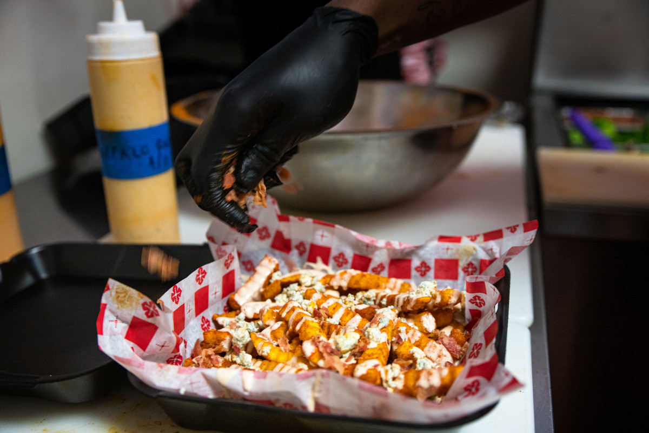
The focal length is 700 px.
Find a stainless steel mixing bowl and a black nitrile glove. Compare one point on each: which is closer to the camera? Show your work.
Stainless steel mixing bowl: pixel (376, 145), depth ≈ 62.2 cm
Black nitrile glove: pixel (276, 108), depth ≈ 47.1 cm
Comparison: 47.1 < 62.2
Answer: black nitrile glove
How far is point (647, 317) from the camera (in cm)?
72.6
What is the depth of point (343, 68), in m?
0.481
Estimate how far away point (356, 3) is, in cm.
49.7
